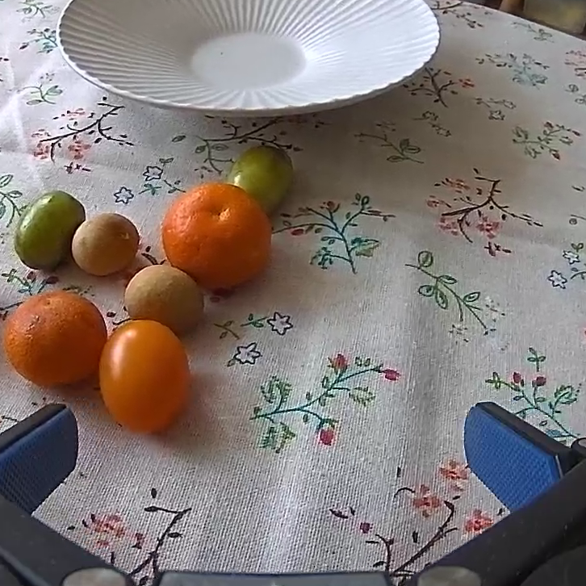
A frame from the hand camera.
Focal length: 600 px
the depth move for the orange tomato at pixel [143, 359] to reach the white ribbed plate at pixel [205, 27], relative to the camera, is farther
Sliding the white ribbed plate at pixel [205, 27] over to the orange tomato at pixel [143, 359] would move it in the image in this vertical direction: down.
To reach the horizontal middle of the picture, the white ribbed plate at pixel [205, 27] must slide right.
